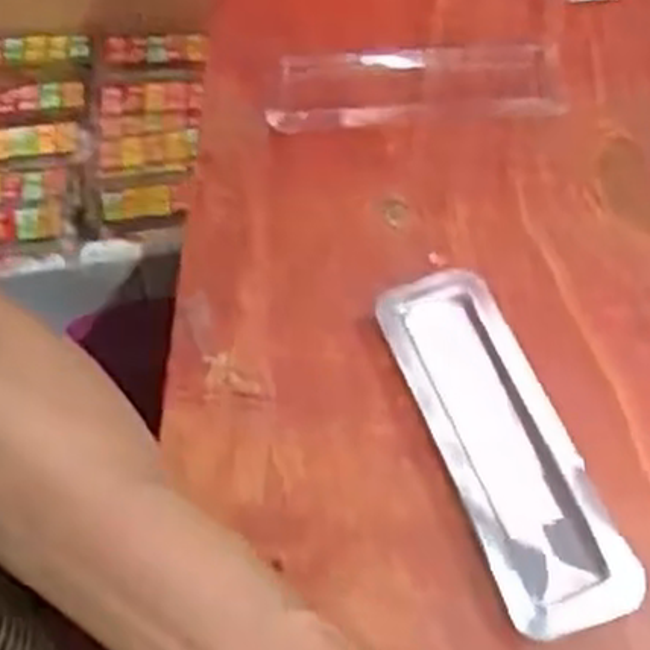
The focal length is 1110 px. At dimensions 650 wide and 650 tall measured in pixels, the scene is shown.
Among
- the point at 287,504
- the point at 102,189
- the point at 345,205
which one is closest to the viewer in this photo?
the point at 287,504

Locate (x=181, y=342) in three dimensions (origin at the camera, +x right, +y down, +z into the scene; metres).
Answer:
(-0.058, 0.007, 0.449)

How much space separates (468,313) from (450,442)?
53 mm

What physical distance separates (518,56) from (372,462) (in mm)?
203

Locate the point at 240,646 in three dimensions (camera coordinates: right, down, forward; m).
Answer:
(-0.024, 0.090, 0.324)

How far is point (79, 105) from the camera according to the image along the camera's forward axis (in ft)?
2.857

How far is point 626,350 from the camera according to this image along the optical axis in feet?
1.481

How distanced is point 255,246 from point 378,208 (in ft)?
0.187

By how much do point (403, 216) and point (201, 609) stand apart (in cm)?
20.7

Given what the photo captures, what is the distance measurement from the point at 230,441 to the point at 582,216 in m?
0.178

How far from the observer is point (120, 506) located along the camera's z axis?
0.337 metres

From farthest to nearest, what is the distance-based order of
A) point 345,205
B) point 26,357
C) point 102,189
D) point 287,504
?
point 102,189
point 345,205
point 287,504
point 26,357

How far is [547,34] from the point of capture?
0.515 meters

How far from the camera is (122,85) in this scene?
892 mm

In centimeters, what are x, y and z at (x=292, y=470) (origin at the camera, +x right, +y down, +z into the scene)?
(-1.3, 5.5, 43.5)

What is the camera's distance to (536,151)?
48.7cm

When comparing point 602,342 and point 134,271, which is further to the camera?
point 134,271

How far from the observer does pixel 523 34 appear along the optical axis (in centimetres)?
51.1

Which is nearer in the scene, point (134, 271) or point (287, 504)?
point (287, 504)

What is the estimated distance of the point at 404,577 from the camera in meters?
0.420

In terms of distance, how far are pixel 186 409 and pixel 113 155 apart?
45.6 cm

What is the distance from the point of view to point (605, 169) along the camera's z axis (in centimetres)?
48.7

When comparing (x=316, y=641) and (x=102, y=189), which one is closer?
(x=316, y=641)
